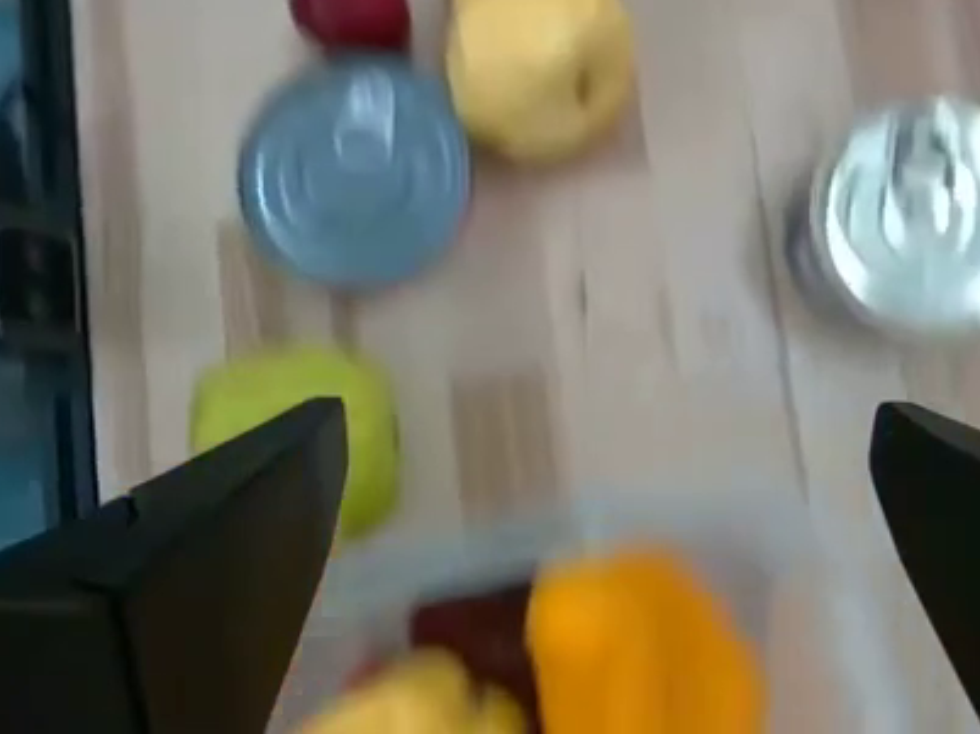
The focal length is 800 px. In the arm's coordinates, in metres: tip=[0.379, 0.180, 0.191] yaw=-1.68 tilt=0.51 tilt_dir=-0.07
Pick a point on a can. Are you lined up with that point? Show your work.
Can: at (917, 223)
Spot straight below the gripper: (578, 421)
Gap right in the picture ≈ 0.115 m
Gap up in the picture ≈ 0.067 m
Picture right, in the arm's axes = (cos(yaw), sin(yaw)) = (cos(-1.68), sin(-1.68)) = (-0.109, -0.994)
Picture up, in the arm's axes = (-sin(yaw), cos(yaw)) = (0.994, -0.109)
Move = gap right * picture right + gap up * picture up = 0.115 * (-0.109, -0.994) + 0.067 * (0.994, -0.109) = (0.054, -0.122) m
Goal = tip + move = (0.379, 0.180) + (0.054, -0.122) = (0.433, 0.058) m
Distance to move = sqrt(0.054^2 + (-0.122)^2) = 0.133 m
Lined up (within 0.02 m)? 0.133 >= 0.02, so no
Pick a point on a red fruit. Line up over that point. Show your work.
Red fruit: at (349, 6)
Spot straight below the gripper: (578, 421)
Gap right in the picture ≈ -0.083 m
Gap up in the picture ≈ 0.150 m
Picture right, in the arm's axes = (cos(yaw), sin(yaw)) = (cos(-1.68), sin(-1.68)) = (-0.109, -0.994)
Picture up, in the arm's axes = (-sin(yaw), cos(yaw)) = (0.994, -0.109)
Move = gap right * picture right + gap up * picture up = -0.083 * (-0.109, -0.994) + 0.150 * (0.994, -0.109) = (0.158, 0.066) m
Goal = tip + move = (0.379, 0.180) + (0.158, 0.066) = (0.537, 0.246) m
Distance to move = sqrt(0.158^2 + 0.066^2) = 0.171 m
Lined up before moving (within 0.02 m)? 0.171 >= 0.02, so no
